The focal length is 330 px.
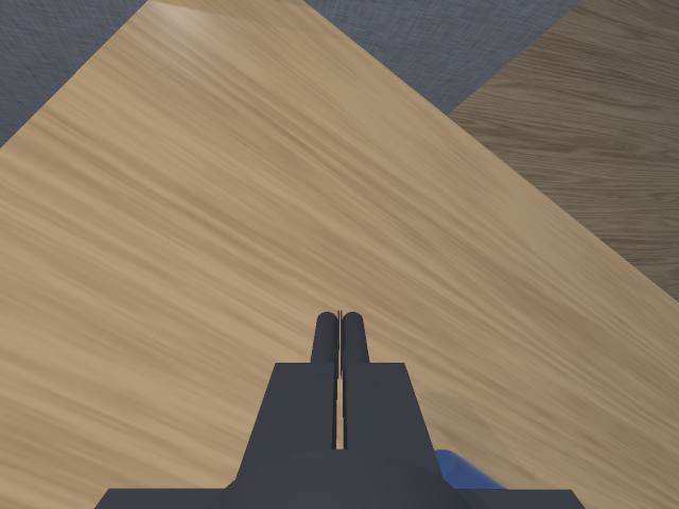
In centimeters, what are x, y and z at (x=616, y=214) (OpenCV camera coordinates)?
(123.5, -17.7, 145.0)

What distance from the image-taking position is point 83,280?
0.580ft

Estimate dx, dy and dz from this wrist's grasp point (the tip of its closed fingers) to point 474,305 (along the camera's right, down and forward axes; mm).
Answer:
(105, 5, 90)

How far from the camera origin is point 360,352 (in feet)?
0.407

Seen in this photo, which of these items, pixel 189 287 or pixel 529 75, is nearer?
pixel 189 287

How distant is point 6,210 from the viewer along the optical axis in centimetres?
17.0

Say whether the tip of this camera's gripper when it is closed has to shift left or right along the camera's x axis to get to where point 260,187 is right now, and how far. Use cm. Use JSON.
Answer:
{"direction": "left", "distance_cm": 5.2}

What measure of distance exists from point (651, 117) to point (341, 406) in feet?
7.372

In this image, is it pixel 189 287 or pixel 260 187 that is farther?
pixel 260 187

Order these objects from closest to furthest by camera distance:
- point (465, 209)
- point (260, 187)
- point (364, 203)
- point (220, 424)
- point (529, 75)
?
point (220, 424), point (260, 187), point (364, 203), point (465, 209), point (529, 75)

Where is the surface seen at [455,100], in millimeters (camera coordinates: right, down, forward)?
(224, -297, 627)

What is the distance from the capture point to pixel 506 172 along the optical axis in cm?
28.3

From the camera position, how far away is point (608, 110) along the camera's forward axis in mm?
1525

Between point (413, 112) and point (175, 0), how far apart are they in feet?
0.590

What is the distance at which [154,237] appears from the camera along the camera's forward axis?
0.625 ft

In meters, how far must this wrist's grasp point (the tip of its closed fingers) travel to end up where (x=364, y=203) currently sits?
0.104

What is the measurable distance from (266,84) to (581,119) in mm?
1747

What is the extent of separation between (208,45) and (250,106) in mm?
48

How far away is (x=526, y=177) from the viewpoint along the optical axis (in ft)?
4.291

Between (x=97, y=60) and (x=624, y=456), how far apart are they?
19.50 inches

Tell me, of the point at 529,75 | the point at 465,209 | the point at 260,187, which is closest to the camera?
the point at 260,187

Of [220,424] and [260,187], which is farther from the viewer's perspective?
[260,187]

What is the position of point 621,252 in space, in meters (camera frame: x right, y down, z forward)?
(1.234, -0.007, 1.427)

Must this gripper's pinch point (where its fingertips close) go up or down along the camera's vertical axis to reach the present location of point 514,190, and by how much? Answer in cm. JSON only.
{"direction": "up", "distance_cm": 9.1}

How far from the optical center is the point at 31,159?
17.7cm

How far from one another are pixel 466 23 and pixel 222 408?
537 millimetres

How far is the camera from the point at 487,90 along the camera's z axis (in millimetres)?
1302
